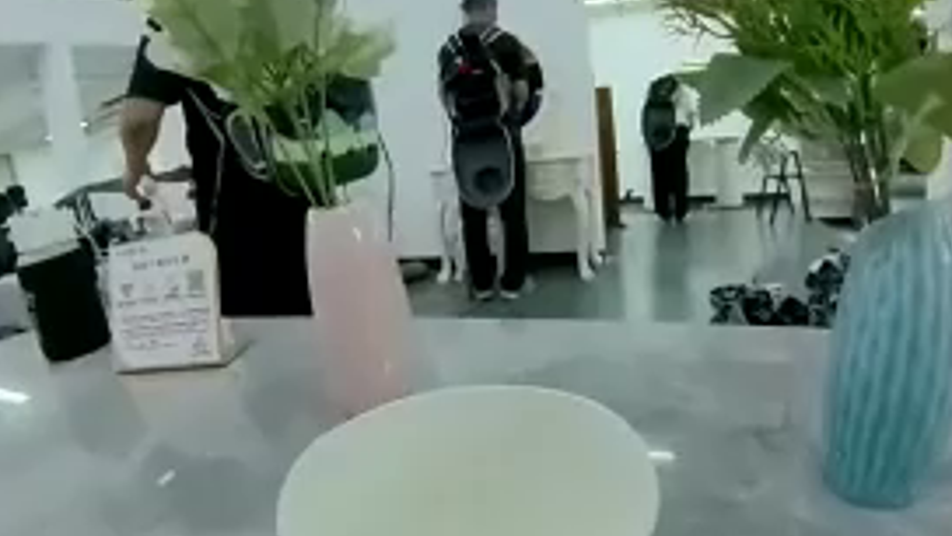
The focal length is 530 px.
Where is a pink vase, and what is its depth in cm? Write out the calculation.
Pixel: (362, 310)
Endpoints: (317, 314), (403, 296)
Size in the image = √((403 − 317)² + (314 − 296)²) = 88 px
Real size ≈ 5.0 cm
Depth = focal length × real size ÷ size in the image = 530 × 5.0 ÷ 88 = 30.1 cm
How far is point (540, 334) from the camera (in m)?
0.410
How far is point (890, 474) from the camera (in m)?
0.171
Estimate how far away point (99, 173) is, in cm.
394.8
